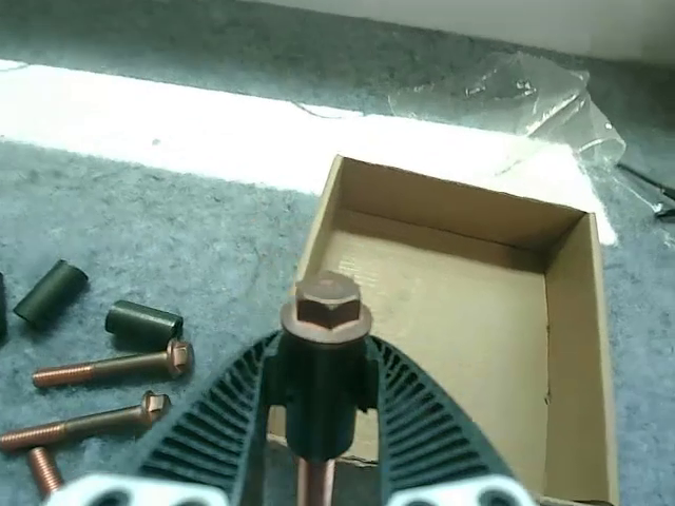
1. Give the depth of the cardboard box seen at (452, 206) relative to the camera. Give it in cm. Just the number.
28.3
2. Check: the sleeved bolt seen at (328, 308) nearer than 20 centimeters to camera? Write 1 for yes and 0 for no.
1
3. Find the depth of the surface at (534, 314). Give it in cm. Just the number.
28.1
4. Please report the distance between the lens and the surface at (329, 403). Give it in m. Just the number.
0.111
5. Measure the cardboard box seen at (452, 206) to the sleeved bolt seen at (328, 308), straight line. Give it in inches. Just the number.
7.7
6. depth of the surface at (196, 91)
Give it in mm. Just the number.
347
